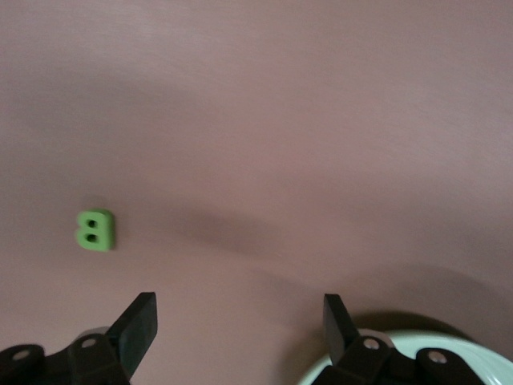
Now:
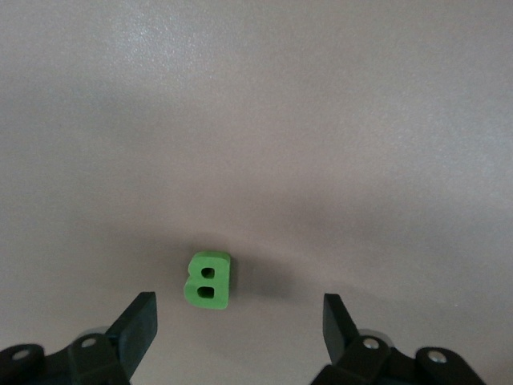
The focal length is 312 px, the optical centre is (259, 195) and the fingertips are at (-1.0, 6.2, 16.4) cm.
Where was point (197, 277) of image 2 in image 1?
[84, 226]
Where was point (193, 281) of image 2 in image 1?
[81, 229]
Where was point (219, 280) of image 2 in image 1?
[101, 229]
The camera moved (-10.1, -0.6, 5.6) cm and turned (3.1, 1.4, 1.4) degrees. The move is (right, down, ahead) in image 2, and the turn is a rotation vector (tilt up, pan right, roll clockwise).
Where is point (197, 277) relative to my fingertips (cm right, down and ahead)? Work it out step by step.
Match in image 1: (84, 226)
Lens distortion: small
Without the rotation = (84, 226) rotated by (-3.1, -1.4, -1.4) degrees = (74, 248)
Shift in x = 74 - 197 = -123 px
Pixels from centre = 74 - 259 = -185 px
Depth = (focal length * move right - pixels from centre * move ahead) / shift = (312 * (-10.1) - (-185) * 5.6) / (-123) = (-3151.2 - (-1036)) / (-123) = -2115.2 / (-123) = 17.2 cm
Right of the camera = (x - centre x) * depth / focal length = (197 - 259) * 17.2 / 312 = -3.4 cm
Down from the camera = (y - centre y) * depth / focal length = (277 - 195) * 17.2 / 312 = 4.5 cm
Offset = (right, down, depth) - fingertips = (-3.4, 4.5, 17.2) - (-1.0, 6.2, 16.4) = (-2.4, -1.7, 0.8) cm
Would the fingertips close on that exact spot? maybe
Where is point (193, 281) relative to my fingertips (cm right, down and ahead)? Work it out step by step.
Match in image 1: (81, 229)
Lens distortion: small
Without the rotation = (81, 229) rotated by (-3.1, -1.4, -1.4) degrees = (70, 251)
Shift in x = 70 - 193 = -123 px
Pixels from centre = 70 - 259 = -189 px
Depth = (focal length * move right - pixels from centre * move ahead) / shift = (312 * (-10.1) - (-189) * 5.6) / (-123) = (-3151.2 - (-1058.4)) / (-123) = -2092.8 / (-123) = 17.0 cm
Right of the camera = (x - centre x) * depth / focal length = (193 - 259) * 17.0 / 312 = -3.6 cm
Down from the camera = (y - centre y) * depth / focal length = (281 - 195) * 17.0 / 312 = 4.7 cm
Offset = (right, down, depth) - fingertips = (-3.6, 4.7, 17.0) - (-1.0, 6.2, 16.4) = (-2.6, -1.5, 0.6) cm
Would the fingertips close on that exact spot? maybe
